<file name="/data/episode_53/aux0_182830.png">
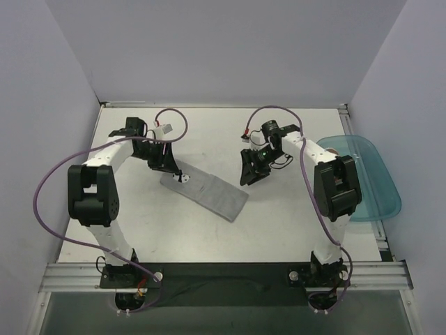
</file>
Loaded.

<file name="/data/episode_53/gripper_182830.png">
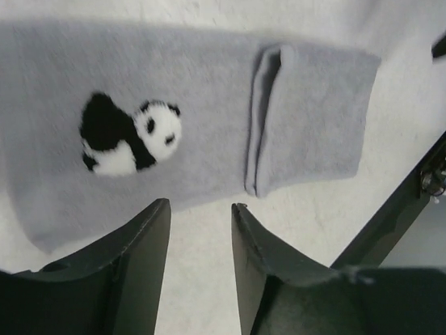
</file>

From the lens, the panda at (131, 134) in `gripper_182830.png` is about 203 mm away.
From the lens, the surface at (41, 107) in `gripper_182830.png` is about 166 mm away.
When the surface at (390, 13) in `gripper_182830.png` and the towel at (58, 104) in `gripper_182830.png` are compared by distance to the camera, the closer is the towel at (58, 104) in `gripper_182830.png`.
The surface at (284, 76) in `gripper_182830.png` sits 274 mm from the camera.
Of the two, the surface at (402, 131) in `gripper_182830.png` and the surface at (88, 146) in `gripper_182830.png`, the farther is the surface at (402, 131) in `gripper_182830.png`.
